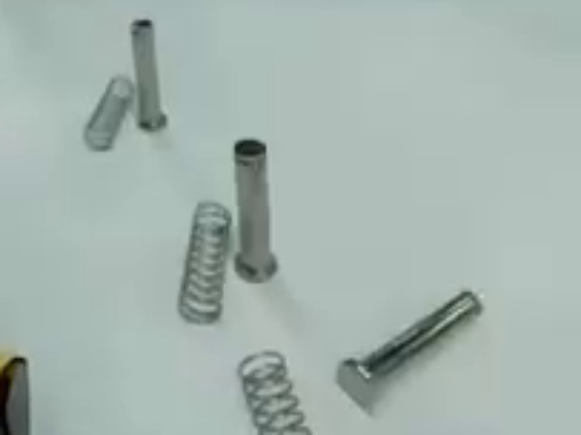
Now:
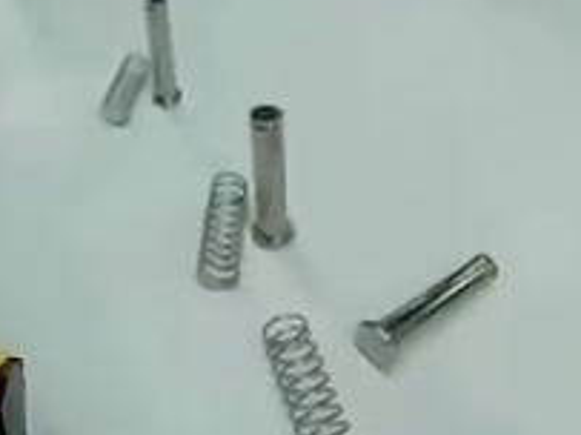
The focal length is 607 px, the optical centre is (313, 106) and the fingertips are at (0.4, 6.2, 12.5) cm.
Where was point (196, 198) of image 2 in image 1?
[178, 229]
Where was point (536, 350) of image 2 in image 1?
[518, 387]
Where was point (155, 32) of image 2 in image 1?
[141, 57]
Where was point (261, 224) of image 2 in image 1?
[244, 257]
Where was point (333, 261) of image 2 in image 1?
[316, 295]
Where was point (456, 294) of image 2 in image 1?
[440, 331]
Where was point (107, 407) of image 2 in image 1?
out of view
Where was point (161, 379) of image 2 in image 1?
[141, 412]
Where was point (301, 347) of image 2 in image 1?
[278, 385]
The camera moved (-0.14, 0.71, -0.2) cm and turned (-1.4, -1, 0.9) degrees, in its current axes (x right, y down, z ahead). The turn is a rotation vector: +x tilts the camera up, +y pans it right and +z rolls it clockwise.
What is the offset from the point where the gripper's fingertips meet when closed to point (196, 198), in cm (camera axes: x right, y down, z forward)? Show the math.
Match in image 1: (178, 229)
Lens distortion: too large to triangulate
Estimated depth: about 25.6 cm
Right of the camera: about -5.1 cm
Down from the camera: about 4.0 cm
Offset = (right, down, depth) - fingertips = (-5.1, 4.0, 25.6) - (0.4, 6.2, 12.5) = (-5.5, -2.2, 13.1) cm
Is that point where the fingertips would close? no
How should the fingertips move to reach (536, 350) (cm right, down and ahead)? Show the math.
Match in image 1: (518, 387)
Lens distortion: too large to triangulate
Estimated depth: about 18.5 cm
Right of the camera: about 7.6 cm
Down from the camera: about 8.3 cm
Offset = (right, down, depth) - fingertips = (7.6, 8.3, 18.5) - (0.4, 6.2, 12.5) = (7.2, 2.1, 6.0) cm
Is that point where the fingertips would close? no
